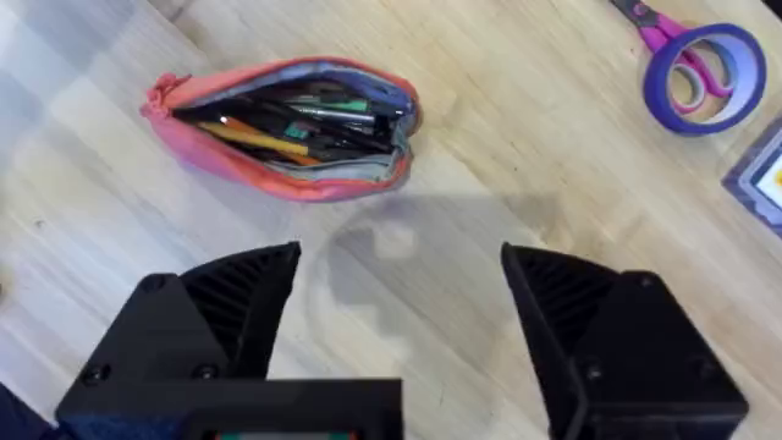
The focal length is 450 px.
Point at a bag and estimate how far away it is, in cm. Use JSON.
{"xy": [287, 122], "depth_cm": 38.9}
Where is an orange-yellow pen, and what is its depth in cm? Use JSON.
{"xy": [254, 138], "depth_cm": 37.6}
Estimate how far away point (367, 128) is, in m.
0.396
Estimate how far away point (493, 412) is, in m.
0.439
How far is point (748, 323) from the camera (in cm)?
44.4
